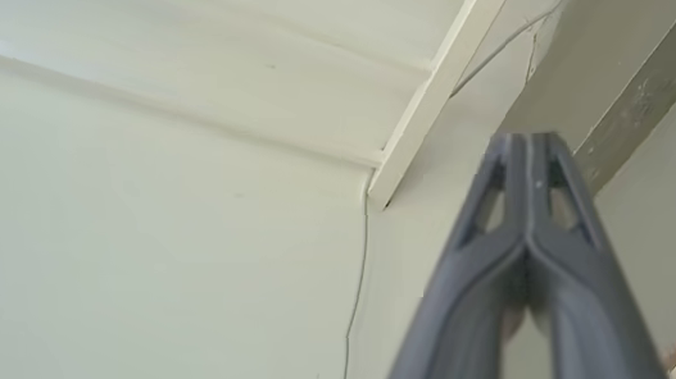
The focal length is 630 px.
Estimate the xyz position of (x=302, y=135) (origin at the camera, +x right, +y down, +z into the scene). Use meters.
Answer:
(-0.051, -0.085, 1.012)

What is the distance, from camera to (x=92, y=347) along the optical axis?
1.01 m

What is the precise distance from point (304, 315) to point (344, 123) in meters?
0.31

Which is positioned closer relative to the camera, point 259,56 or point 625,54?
point 625,54

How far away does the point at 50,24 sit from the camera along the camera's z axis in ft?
3.26

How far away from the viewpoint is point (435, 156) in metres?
1.09

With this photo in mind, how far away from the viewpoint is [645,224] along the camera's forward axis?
0.72m

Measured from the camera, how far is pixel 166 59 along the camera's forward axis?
40.17 inches

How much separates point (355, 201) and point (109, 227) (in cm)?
34.9

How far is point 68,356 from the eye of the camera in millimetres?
1008

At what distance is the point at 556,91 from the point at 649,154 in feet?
0.66

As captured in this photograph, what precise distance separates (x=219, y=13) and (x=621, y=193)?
0.65 meters

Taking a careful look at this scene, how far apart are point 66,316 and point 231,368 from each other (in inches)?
9.25

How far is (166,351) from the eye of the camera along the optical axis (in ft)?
3.38

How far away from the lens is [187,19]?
1.01 m

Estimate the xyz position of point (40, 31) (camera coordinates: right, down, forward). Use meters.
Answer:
(-0.412, -0.229, 0.994)

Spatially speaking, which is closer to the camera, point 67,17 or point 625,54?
point 625,54

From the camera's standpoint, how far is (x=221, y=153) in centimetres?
102.5

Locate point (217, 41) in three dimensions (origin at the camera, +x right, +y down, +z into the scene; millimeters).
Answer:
(-180, -229, 1022)

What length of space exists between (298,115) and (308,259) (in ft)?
0.75

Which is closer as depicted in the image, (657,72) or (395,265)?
(657,72)
